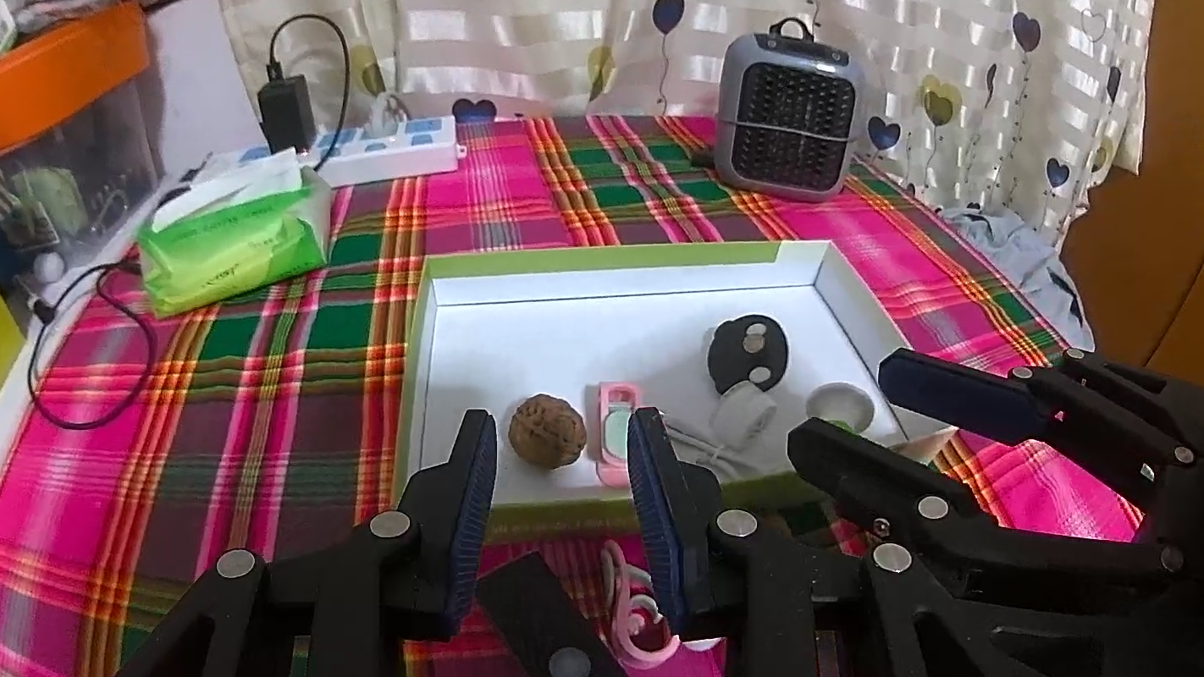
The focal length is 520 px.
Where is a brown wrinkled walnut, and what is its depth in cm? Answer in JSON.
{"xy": [547, 430], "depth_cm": 20.3}
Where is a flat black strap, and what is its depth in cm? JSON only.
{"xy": [560, 644], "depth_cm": 13.7}
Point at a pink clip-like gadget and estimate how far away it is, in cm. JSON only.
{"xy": [613, 432], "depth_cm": 20.2}
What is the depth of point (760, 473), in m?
0.20
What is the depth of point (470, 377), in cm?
25.2
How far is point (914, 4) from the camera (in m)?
0.43
